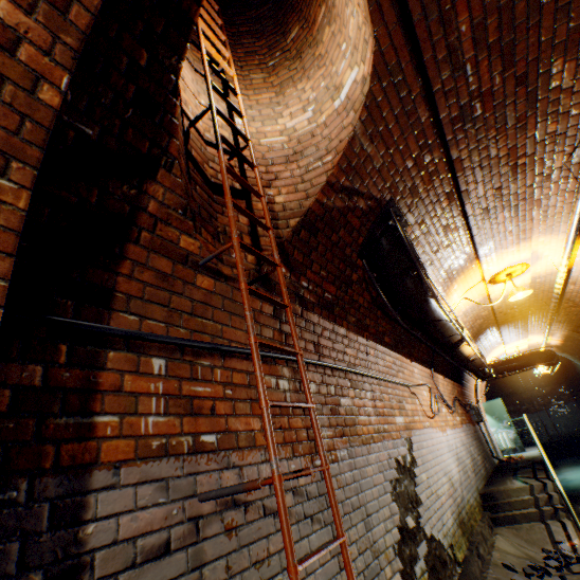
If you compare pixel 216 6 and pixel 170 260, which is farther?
pixel 216 6

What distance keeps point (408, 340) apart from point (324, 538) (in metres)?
4.00

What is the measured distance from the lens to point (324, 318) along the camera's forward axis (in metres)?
3.34

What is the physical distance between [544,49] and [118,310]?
382 cm

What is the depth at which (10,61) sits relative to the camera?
1193 millimetres

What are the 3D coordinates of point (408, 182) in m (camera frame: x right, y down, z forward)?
(1.30, -1.17, 3.77)

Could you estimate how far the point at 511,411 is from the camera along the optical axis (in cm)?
1886

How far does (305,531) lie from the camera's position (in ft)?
6.74

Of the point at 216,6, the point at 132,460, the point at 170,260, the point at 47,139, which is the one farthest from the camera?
the point at 216,6

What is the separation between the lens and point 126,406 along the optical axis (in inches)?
57.2

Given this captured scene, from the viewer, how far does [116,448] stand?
4.43 feet

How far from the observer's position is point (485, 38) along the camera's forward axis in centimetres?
262

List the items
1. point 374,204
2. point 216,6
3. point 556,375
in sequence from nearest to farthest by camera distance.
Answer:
1. point 374,204
2. point 216,6
3. point 556,375

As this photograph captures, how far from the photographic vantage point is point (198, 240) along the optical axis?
2.09 meters

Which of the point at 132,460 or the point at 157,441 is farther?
the point at 157,441

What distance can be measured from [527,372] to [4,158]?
23.7 metres

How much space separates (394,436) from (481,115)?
3552 mm

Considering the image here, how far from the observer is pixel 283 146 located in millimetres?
3330

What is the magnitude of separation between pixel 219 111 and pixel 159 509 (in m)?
2.56

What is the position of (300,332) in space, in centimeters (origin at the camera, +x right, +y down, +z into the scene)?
(9, 38, 293)

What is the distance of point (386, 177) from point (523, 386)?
20.9m

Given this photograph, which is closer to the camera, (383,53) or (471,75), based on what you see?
(383,53)

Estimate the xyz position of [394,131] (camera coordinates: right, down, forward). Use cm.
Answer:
(97, -145, 319)
